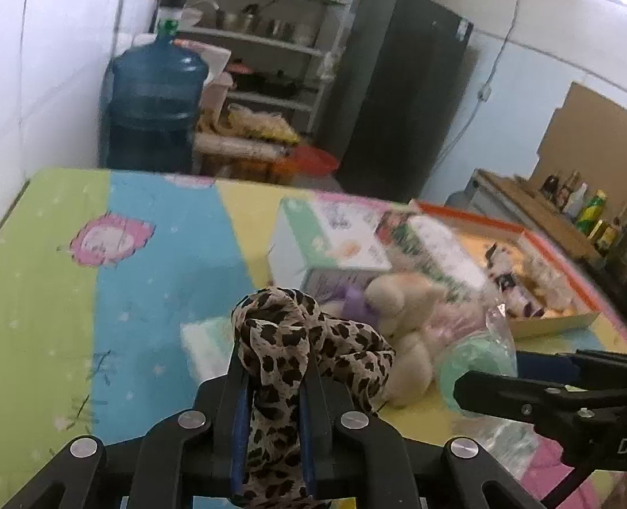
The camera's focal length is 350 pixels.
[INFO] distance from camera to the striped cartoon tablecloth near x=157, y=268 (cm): 27.3
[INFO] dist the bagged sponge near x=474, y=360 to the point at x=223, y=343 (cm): 14.2
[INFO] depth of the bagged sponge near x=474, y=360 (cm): 16.0
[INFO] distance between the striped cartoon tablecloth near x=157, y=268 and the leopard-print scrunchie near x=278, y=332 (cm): 21.4
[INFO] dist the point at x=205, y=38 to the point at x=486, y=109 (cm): 176.0
